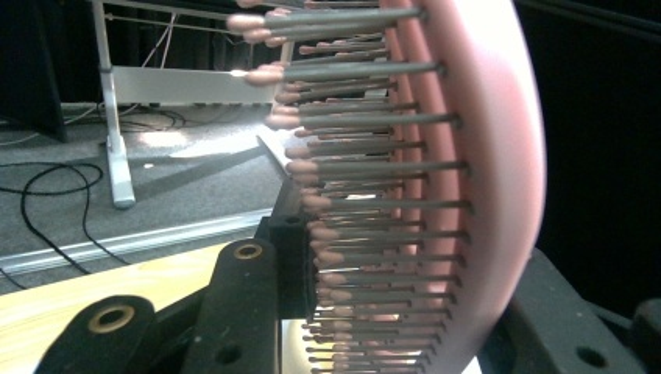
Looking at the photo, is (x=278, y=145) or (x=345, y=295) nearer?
(x=345, y=295)

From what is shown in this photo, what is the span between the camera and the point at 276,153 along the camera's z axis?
1.784m

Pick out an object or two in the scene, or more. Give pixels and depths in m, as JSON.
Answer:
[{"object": "hairbrush", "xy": [437, 194], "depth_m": 0.058}]

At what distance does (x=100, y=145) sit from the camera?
5.019ft

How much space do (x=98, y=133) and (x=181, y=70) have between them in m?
0.555

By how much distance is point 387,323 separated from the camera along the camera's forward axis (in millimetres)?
75

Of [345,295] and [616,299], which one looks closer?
[345,295]

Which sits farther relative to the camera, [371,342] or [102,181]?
[102,181]

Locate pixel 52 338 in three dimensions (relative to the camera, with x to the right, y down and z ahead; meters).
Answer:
(-0.255, 0.139, 0.308)

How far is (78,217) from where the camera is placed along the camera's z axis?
118.6 centimetres

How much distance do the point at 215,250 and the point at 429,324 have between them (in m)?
0.406

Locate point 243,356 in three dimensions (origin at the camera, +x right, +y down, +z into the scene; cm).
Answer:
(-1.3, 2.5, 5.0)

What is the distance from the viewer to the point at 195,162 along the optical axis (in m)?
1.599

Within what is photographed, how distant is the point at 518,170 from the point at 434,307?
33 millimetres

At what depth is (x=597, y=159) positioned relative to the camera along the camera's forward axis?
917mm

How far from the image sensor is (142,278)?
0.380 meters

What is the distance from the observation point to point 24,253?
3.381 ft

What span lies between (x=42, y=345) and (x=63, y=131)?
130.0 centimetres
